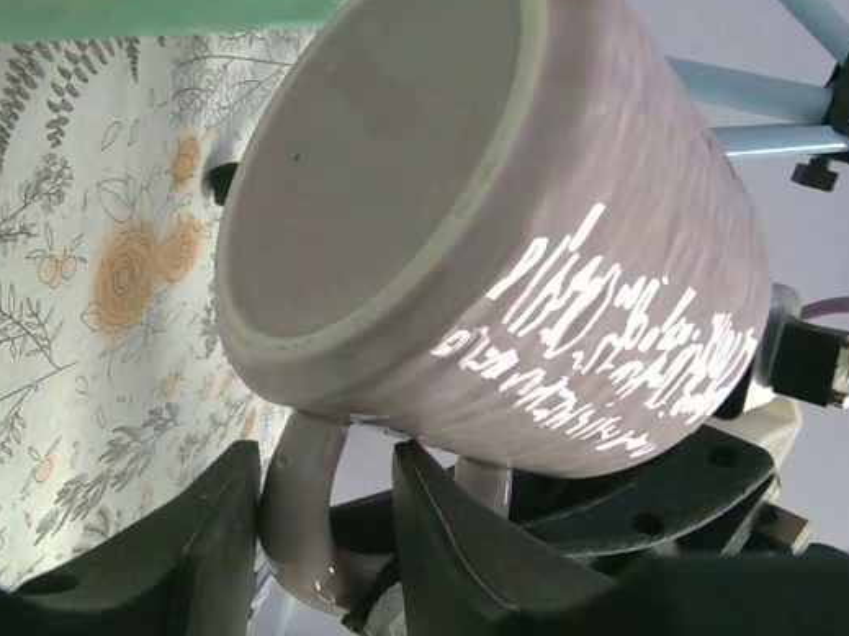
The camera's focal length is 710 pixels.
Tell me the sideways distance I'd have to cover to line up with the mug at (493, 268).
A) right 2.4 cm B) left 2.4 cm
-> A
